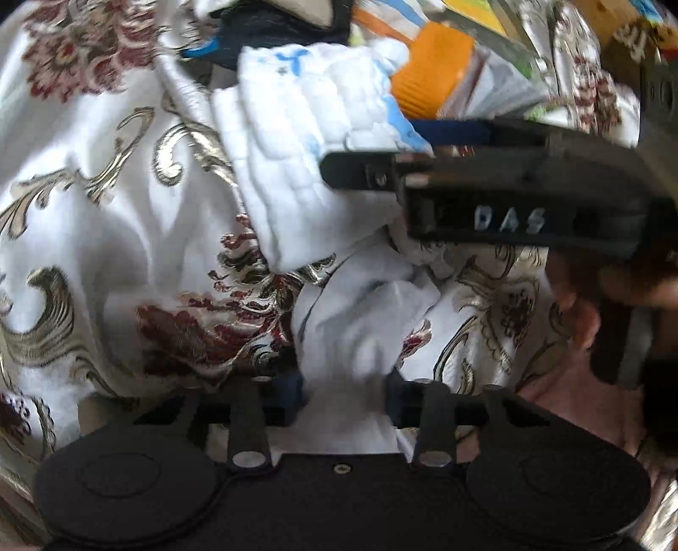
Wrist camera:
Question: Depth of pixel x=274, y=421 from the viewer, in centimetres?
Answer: I'd say 9.3 centimetres.

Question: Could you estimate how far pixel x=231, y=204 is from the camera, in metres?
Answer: Roughly 0.133 metres from the viewpoint.

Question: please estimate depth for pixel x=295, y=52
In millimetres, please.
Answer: Depth: 119 millimetres.

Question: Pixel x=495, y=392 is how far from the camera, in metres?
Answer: I'd estimate 0.090 metres.

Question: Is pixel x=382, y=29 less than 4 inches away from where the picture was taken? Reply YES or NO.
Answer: NO.

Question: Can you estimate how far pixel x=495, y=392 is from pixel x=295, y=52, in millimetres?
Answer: roughly 166 millimetres

